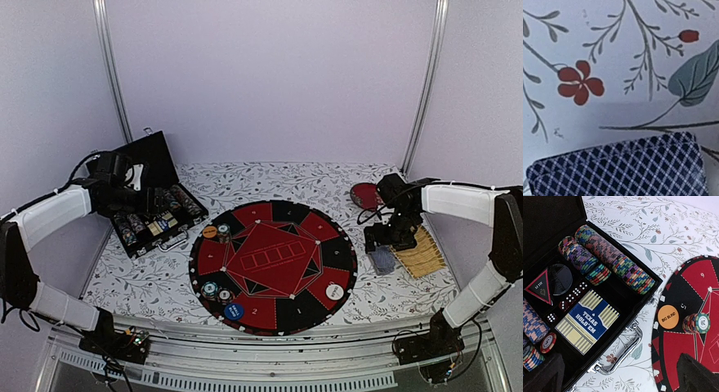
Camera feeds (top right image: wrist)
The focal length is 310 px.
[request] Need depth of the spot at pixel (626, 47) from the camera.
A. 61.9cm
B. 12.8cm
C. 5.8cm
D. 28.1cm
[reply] B
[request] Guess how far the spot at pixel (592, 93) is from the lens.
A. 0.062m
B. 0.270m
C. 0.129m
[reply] C
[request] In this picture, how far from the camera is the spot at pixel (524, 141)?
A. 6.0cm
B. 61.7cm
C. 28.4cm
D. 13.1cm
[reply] D
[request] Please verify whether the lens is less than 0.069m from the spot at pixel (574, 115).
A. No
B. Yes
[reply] A
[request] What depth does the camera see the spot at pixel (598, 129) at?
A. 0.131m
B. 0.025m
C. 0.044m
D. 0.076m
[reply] A
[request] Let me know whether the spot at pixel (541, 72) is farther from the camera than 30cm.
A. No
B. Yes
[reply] A
